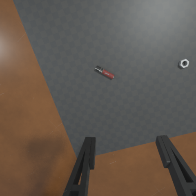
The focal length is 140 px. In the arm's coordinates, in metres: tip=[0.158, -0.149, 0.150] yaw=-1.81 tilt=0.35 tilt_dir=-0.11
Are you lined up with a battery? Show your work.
Battery: at (104, 72)
Spot straight below the gripper: (118, 83)
Error right in the image ≈ -0.030 m
Error up in the image ≈ 0.027 m
Image right, in the arm's axes = (cos(yaw), sin(yaw)) = (cos(-1.81), sin(-1.81)) = (-0.237, -0.972)
Image up, in the arm's axes = (-sin(yaw), cos(yaw)) = (0.972, -0.237)
Move = error right × image right + error up × image up = -0.030 × (-0.237, -0.972) + 0.027 × (0.972, -0.237) = (0.033, 0.023) m
New position = tip + move = (0.158, -0.149) + (0.033, 0.023) = (0.191, -0.126) m
Length of the move = √(0.033² + 0.023²) = 0.040 m
Lined up (within 0.02 m)? 0.040 ≥ 0.02, so no
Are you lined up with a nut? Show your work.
Nut: at (186, 63)
Spot straight below the gripper: (118, 83)
Error right in the image ≈ 0.144 m
Error up in the image ≈ 0.041 m
Image right, in the arm's axes = (cos(yaw), sin(yaw)) = (cos(-1.81), sin(-1.81)) = (-0.237, -0.972)
Image up, in the arm's axes = (-sin(yaw), cos(yaw)) = (0.972, -0.237)
Move = error right × image right + error up × image up = 0.144 × (-0.237, -0.972) + 0.041 × (0.972, -0.237) = (0.006, -0.150) m
New position = tip + move = (0.158, -0.149) + (0.006, -0.150) = (0.164, -0.299) m
Length of the move = √(0.006² + (-0.150)²) = 0.150 m
Lined up (within 0.02 m)? 0.150 ≥ 0.02, so no
